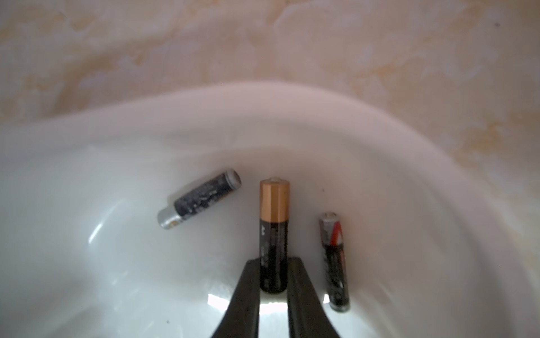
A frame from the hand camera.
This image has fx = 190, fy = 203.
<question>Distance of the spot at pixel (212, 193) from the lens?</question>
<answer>~9.0 cm</answer>
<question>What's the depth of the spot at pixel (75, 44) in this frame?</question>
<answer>~10.1 cm</answer>
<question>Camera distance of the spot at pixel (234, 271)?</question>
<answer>~10.0 cm</answer>
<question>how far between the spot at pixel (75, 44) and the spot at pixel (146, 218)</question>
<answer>~9.5 cm</answer>
